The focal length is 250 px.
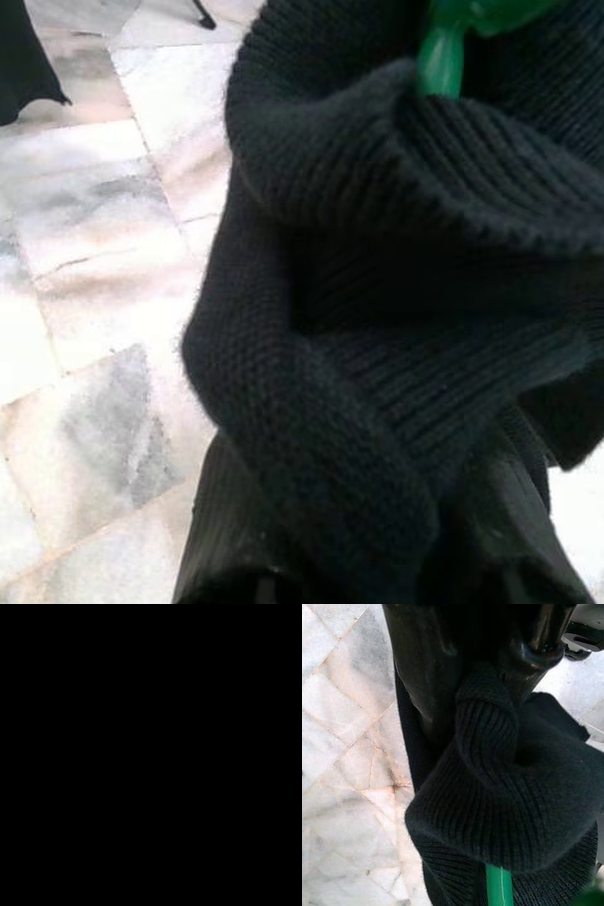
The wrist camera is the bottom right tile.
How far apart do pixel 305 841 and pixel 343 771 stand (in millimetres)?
388

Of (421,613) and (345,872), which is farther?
(345,872)

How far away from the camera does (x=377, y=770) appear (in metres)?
0.901

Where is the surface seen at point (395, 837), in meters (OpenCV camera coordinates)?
(-0.233, 0.335, 1.007)

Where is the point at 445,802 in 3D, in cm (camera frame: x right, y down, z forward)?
(-0.2, 1.2, 6.3)

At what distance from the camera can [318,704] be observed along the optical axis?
32.08 inches

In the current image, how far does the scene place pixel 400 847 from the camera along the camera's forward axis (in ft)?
3.360

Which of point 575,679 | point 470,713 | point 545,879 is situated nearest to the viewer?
point 470,713

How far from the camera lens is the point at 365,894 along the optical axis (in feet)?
3.671

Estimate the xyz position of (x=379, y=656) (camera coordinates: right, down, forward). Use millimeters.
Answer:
(-227, -299, 763)

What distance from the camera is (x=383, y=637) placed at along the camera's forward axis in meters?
0.745

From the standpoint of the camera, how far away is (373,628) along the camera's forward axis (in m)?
0.735

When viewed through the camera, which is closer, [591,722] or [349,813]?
[591,722]

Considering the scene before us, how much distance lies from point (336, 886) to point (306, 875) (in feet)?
0.465

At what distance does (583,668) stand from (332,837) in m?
1.095

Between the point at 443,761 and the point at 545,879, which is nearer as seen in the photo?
the point at 443,761

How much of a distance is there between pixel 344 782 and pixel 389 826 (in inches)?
9.70

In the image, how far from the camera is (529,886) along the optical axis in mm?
82

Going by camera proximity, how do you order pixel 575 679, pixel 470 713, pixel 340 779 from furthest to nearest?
pixel 340 779, pixel 575 679, pixel 470 713

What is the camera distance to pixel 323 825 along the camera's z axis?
0.988m

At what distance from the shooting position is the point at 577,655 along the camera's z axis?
27.25 inches

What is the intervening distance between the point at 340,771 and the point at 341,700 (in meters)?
0.259

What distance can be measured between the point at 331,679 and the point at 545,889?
0.864 meters
